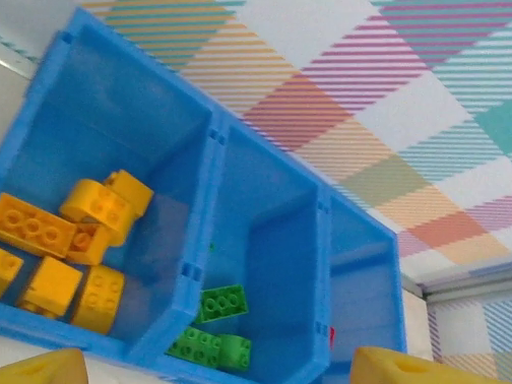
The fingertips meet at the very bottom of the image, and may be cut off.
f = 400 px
Q: how far are the fingertips from the blue bin seen at x=115, y=126? (in cm) -> 35.0 cm, roughly.
